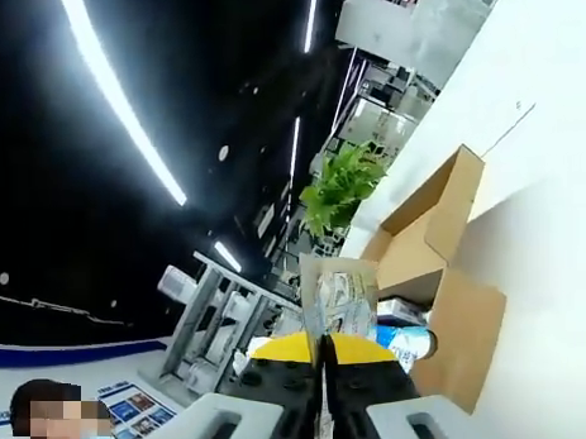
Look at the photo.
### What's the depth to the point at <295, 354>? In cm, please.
8.5

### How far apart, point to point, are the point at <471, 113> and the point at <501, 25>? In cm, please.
26.6

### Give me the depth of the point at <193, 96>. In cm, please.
238.6

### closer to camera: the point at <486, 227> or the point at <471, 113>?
point at <486, 227>

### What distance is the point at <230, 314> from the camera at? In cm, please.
231.4

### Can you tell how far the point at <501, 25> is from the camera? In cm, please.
35.0

